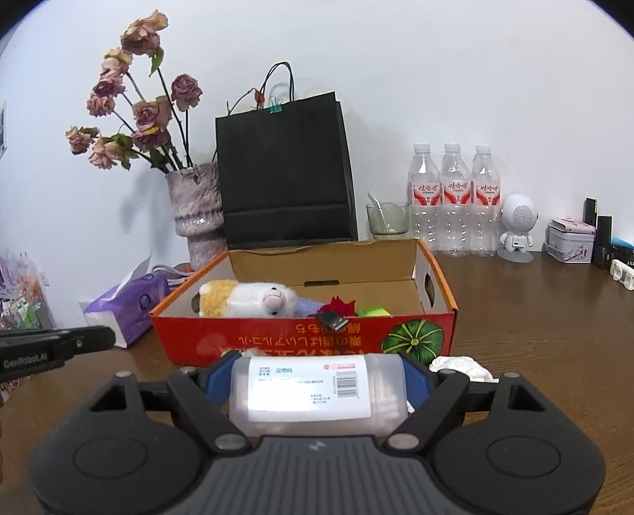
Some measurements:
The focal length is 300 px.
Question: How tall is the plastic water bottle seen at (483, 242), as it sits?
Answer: Its top is 0.207 m up.

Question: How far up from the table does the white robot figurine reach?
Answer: It stands 0.119 m high.

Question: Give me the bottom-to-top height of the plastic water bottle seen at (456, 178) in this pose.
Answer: It stands 0.209 m high.

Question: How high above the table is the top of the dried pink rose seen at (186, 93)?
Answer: It reaches 0.414 m.

